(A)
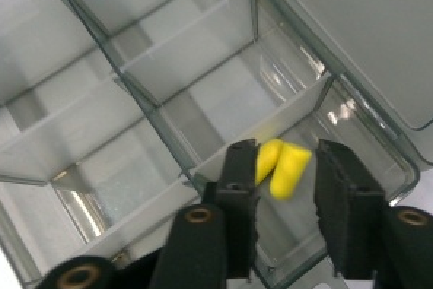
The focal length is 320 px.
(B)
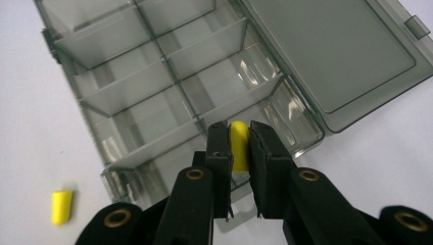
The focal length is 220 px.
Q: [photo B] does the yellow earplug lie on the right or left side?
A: left
